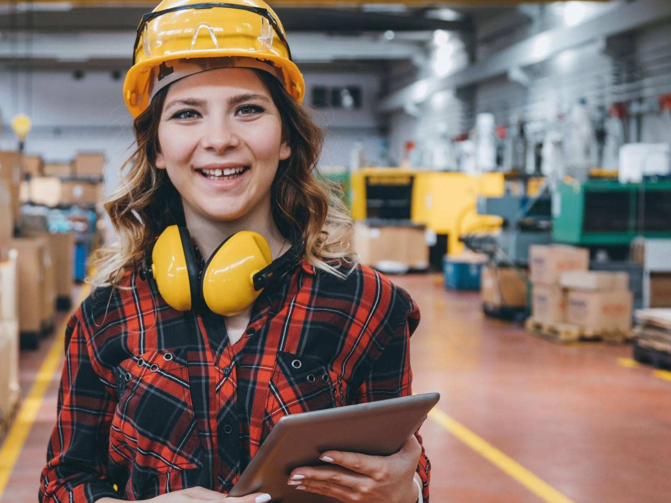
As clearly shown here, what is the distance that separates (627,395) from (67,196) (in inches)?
473

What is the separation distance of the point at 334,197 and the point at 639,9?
47.2 feet

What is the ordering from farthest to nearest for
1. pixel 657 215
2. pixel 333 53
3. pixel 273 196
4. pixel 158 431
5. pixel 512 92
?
pixel 333 53
pixel 512 92
pixel 657 215
pixel 273 196
pixel 158 431

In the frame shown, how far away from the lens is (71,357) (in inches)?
51.0

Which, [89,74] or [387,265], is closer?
[387,265]

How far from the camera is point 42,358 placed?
7.96 meters

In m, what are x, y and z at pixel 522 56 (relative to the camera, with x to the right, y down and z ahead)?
(3.91, -4.10, 18.82)

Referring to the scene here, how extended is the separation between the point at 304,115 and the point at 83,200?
50.6 ft

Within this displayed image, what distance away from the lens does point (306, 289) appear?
1.30 m

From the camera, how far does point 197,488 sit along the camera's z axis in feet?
3.81

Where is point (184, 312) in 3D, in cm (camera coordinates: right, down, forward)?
(-22, 9, 129)

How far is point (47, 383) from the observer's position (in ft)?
22.8

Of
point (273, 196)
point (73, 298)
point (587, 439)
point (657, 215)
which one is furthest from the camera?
point (73, 298)

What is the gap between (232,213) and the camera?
1290 mm

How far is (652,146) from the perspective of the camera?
1063 centimetres

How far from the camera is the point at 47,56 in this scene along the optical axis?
24.7 metres

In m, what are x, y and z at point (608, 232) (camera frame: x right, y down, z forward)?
(3.02, -0.21, 9.93)

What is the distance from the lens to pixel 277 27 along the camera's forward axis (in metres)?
1.32

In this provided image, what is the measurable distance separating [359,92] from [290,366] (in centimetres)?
2976

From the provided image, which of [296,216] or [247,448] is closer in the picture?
[247,448]

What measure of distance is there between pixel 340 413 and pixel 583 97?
1657cm

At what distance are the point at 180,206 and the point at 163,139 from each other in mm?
209

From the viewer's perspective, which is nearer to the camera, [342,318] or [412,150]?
[342,318]
